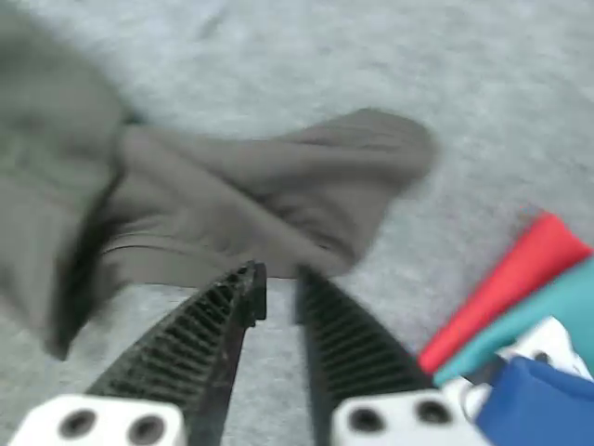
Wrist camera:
Pixel x=201, y=90 is at a depth of 20.8cm.
Pixel x=413, y=16 lies at roughly 20.5cm from the camera.
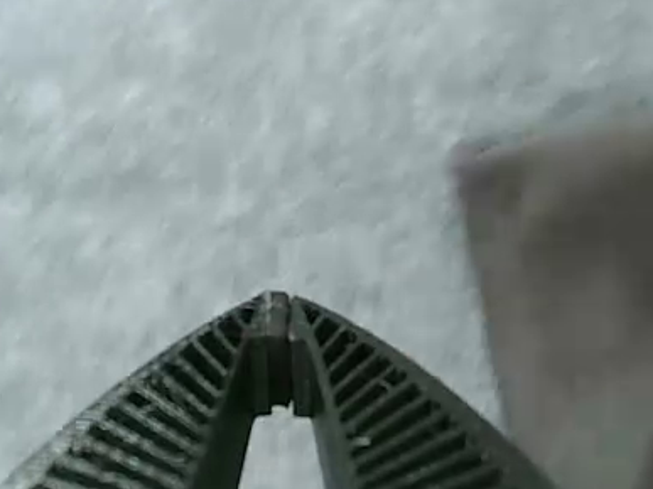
Pixel x=453, y=167 is at a depth of 20.4cm.
Pixel x=304, y=390 lies at roughly 11.8cm from the camera.
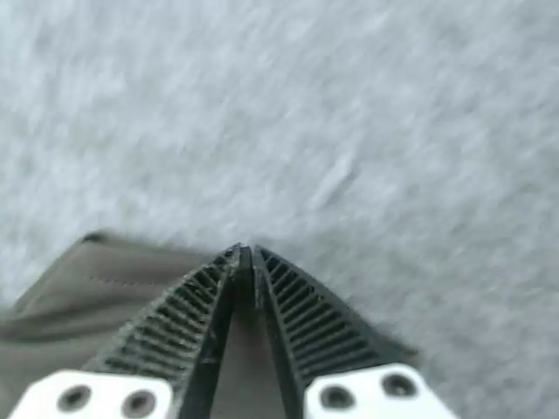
Pixel x=390, y=162 is at a depth of 11.6cm.
Pixel x=545, y=267 lies at roughly 11.7cm from the camera.
